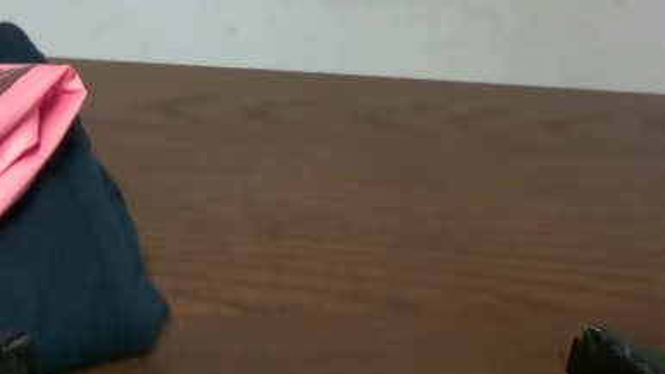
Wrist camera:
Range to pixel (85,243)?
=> ~26.8 cm
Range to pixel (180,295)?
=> ~32.6 cm
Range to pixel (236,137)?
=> ~48.2 cm
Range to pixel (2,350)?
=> ~8.4 cm
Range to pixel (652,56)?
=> ~66.1 cm
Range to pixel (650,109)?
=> ~66.2 cm
